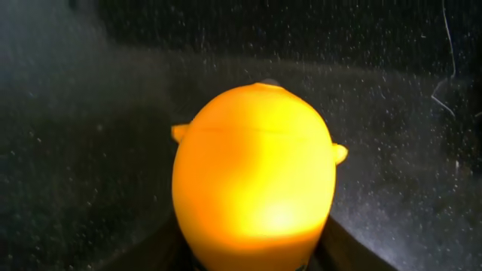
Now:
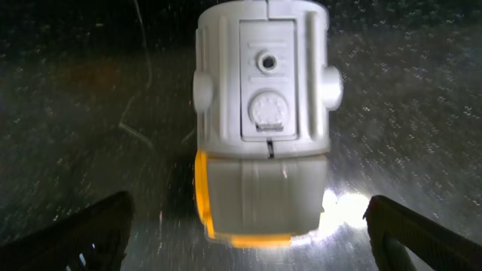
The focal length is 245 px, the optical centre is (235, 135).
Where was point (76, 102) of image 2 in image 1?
[405, 83]
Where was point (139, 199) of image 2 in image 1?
[445, 153]
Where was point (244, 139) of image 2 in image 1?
out of view
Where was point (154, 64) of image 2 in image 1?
[459, 70]
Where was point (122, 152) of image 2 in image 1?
[434, 119]
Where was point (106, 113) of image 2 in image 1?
[425, 93]
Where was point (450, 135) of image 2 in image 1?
out of view
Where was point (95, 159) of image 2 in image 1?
[415, 120]
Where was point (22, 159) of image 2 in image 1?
[365, 110]
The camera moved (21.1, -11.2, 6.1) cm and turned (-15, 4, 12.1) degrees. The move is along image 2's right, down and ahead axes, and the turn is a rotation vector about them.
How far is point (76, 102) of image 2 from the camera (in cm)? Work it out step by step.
In image 1: (405, 83)
Lens distortion: small
With the camera's turn undone = (405, 83) rotated by (15, -4, -12.1) degrees = (376, -22)
Parallax in x = 376 - 76 = 300 px
Pixels from centre = 376 - 235 = 141 px
Depth = (focal length × move right - pixels from centre × move ahead) / parallax = (245 × 21.1 - 141 × 6.1) / 300 = (5169.5 - 860.1) / 300 = 4309.4 / 300 = 14.4 cm
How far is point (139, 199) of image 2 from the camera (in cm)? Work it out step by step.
In image 1: (445, 153)
Lens distortion: small
With the camera's turn undone = (445, 153) rotated by (15, -4, -12.1) degrees = (417, 47)
Parallax in x = 417 - 139 = 278 px
Pixels from centre = 417 - 235 = 182 px
Depth = (focal length × move right - pixels from centre × move ahead) / parallax = (245 × 21.1 - 182 × 6.1) / 278 = (5169.5 - 1110.2) / 278 = 4059.3 / 278 = 14.6 cm
